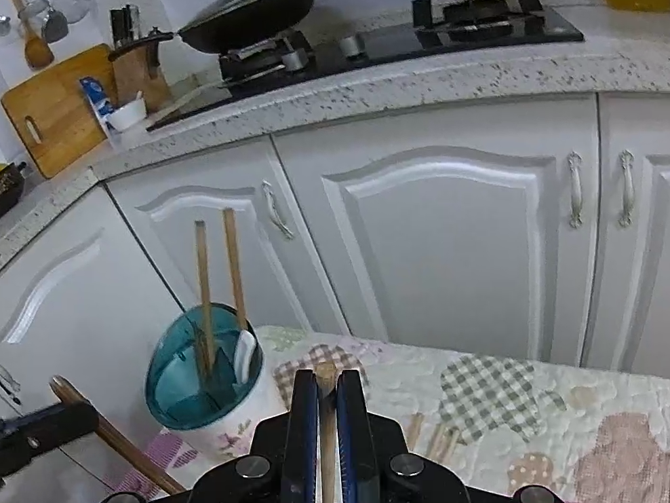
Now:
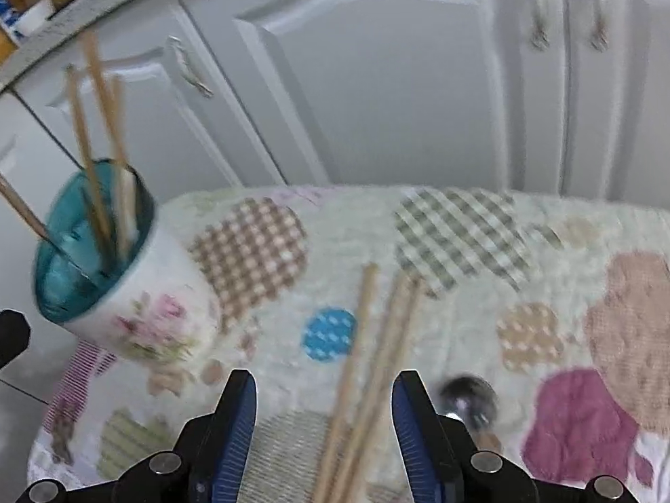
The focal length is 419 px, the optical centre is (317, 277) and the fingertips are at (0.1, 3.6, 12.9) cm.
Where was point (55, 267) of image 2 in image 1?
[165, 379]
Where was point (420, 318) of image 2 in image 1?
[452, 458]
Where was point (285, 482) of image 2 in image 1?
out of view
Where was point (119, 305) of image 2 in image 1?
[228, 426]
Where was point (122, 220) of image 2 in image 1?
[240, 367]
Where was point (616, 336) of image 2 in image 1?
[598, 478]
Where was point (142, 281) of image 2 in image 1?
[248, 411]
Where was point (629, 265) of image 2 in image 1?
[617, 423]
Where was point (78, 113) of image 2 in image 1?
[202, 259]
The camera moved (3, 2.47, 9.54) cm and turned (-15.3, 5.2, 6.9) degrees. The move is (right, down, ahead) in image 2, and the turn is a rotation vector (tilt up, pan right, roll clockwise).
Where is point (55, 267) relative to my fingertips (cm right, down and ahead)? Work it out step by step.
Same point in image 1: (165, 379)
Lens distortion: too large to triangulate
Depth by eye ≈ 28.2 cm
Right of the camera ≈ -20.5 cm
Down from the camera ≈ -0.8 cm
Offset = (right, down, depth) − fingertips = (-20.5, -0.8, 28.2) − (0.1, 3.6, 12.9) = (-20.6, -4.4, 15.3) cm
Would closing now pinch that exact spot? no
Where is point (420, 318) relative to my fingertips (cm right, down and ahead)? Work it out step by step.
Same point in image 1: (452, 458)
Lens distortion: too large to triangulate
Depth by eye ≈ 27.5 cm
Right of the camera = (x − centre x) × depth ÷ focal length = (420 − 317) × 27.5 ÷ 419 = 6.8 cm
Down from the camera = (y − centre y) × depth ÷ focal length = (318 − 277) × 27.5 ÷ 419 = 2.7 cm
Offset = (right, down, depth) − fingertips = (6.8, 2.7, 27.5) − (0.1, 3.6, 12.9) = (6.7, -0.9, 14.6) cm
Would closing now pinch that exact spot? no
